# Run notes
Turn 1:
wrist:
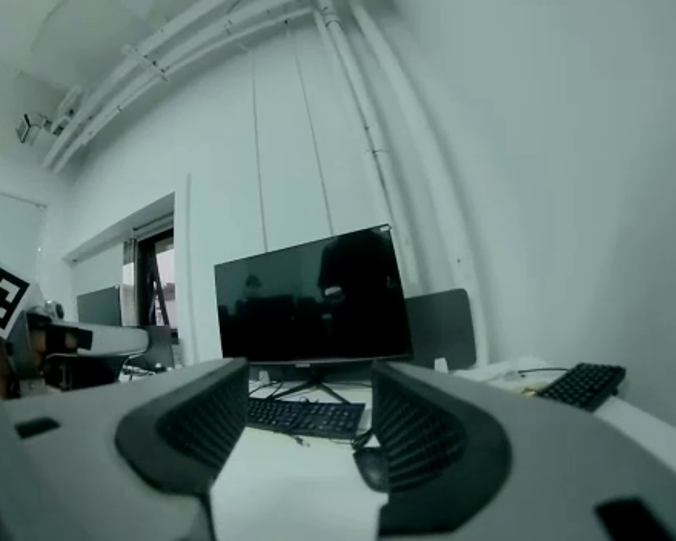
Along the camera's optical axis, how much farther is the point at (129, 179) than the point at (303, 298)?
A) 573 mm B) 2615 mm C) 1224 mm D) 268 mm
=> A
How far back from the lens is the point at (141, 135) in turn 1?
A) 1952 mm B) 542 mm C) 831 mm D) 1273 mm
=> D
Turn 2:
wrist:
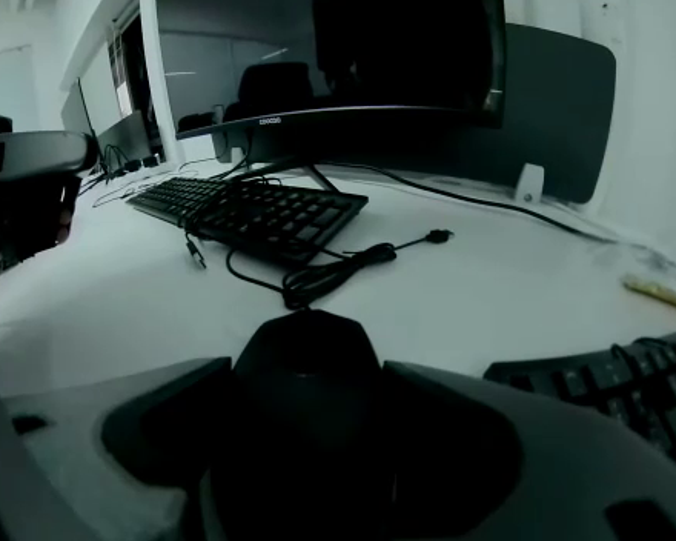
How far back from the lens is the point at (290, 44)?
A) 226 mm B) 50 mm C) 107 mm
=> A
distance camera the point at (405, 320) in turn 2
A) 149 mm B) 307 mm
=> A
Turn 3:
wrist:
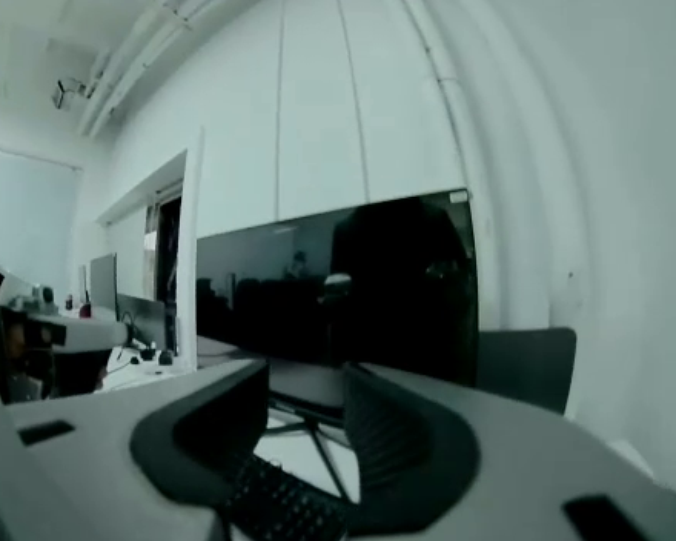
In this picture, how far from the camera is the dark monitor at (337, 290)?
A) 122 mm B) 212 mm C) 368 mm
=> C
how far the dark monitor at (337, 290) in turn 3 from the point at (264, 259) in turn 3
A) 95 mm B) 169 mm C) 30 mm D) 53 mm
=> B
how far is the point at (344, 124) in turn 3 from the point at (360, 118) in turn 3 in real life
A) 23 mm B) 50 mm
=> B
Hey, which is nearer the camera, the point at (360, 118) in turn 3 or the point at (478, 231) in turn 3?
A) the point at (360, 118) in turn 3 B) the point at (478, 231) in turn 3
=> B
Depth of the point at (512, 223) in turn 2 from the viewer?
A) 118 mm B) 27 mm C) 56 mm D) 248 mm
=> D
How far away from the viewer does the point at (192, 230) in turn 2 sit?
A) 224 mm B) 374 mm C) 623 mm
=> A
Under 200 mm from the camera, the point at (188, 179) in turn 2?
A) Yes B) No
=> B
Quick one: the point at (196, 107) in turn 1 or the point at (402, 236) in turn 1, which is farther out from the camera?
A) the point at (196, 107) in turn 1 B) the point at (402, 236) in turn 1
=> A
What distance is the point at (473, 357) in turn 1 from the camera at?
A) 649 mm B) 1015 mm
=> A
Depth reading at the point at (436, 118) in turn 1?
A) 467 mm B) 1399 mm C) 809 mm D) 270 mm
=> C
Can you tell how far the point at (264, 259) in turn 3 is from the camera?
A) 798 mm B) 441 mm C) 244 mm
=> B
